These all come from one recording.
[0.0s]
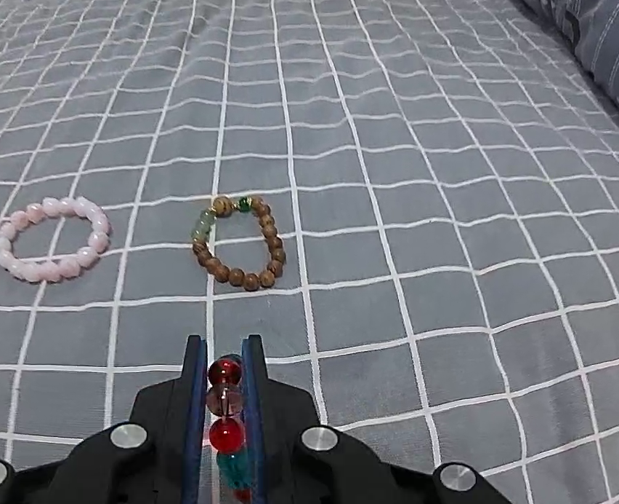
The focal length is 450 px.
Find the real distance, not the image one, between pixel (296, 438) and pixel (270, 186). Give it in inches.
The distance separating pixel (296, 438) and pixel (270, 186) is roughly 8.7 in.

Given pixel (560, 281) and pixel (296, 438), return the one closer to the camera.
Weighing pixel (560, 281) against pixel (296, 438) for camera distance, the nearer is pixel (296, 438).

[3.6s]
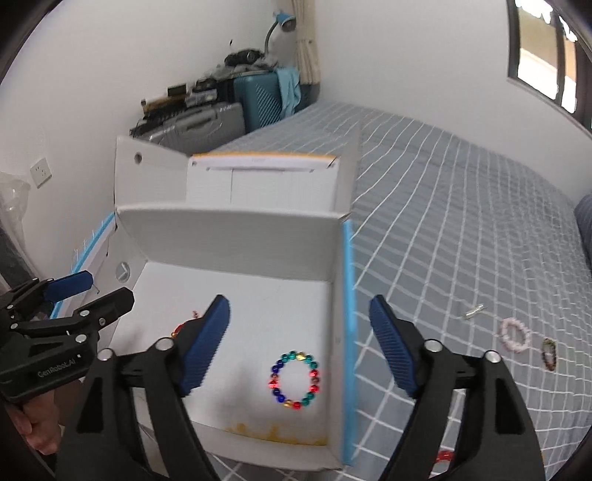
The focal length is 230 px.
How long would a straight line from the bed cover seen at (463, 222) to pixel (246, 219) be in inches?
As the crow flies, the bed cover seen at (463, 222) to pixel (246, 219) is 19.5 in.

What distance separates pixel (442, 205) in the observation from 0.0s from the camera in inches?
Pixel (442, 205) in the observation from 0.0s has a depth from the camera of 11.0 in.

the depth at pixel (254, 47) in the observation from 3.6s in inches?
The estimated depth of pixel (254, 47) in the observation from 3.6s from the camera is 35.2 in.

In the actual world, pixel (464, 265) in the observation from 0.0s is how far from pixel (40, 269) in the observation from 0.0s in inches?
The distance from pixel (464, 265) in the observation from 0.0s to pixel (40, 269) in the observation from 0.0s is 9.5 in.

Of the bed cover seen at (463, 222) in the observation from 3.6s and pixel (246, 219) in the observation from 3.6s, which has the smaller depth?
Comparing the bed cover seen at (463, 222) in the observation from 3.6s with pixel (246, 219) in the observation from 3.6s, the nearer to the camera is pixel (246, 219) in the observation from 3.6s.

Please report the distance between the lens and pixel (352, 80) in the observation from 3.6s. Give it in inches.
From where the picture was taken, pixel (352, 80) in the observation from 3.6s is about 37.7 in away.

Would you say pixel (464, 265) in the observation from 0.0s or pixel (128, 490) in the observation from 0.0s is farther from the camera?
Checking pixel (464, 265) in the observation from 0.0s against pixel (128, 490) in the observation from 0.0s, the farther from the camera turns out to be pixel (464, 265) in the observation from 0.0s.

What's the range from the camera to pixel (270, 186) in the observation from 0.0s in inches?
From the lens, pixel (270, 186) in the observation from 0.0s is about 11.1 in away.

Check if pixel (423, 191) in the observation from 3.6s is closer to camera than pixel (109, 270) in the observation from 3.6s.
Nope.

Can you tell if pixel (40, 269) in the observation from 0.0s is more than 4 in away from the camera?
Yep.

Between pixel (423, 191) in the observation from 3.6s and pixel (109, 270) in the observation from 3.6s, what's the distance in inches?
The distance from pixel (423, 191) in the observation from 3.6s to pixel (109, 270) in the observation from 3.6s is 28.0 in.

